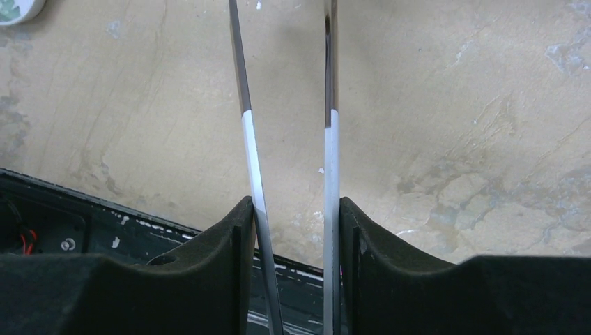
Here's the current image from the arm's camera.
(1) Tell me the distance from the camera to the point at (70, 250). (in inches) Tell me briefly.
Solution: Around 13.0 in.
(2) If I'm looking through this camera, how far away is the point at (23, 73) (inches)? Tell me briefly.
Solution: Somewhere near 12.7 in.
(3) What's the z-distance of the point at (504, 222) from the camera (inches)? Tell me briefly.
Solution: I'd say 10.8 in.
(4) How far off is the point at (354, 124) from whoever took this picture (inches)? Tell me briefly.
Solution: Estimated at 11.1 in.
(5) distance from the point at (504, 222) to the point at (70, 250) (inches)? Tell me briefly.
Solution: They're about 17.7 in apart.
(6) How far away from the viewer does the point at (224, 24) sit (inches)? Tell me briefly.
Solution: That's 11.2 in.
